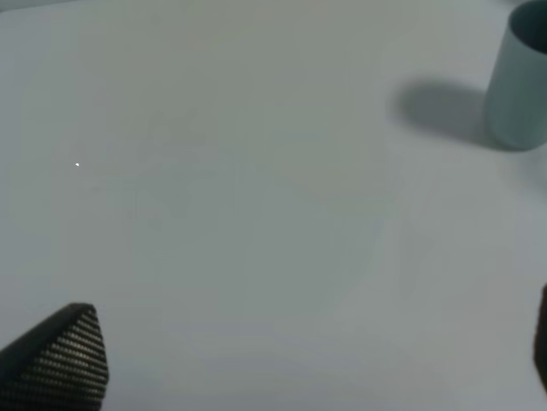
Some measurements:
The distance between the camera and the spot at 494,154 comes out to 39 cm.
The Euclidean distance from the spot at 494,154 to the spot at 270,106 measures 17 cm.
For the spot at 262,207 versus the spot at 411,331, closer to the camera is the spot at 411,331.
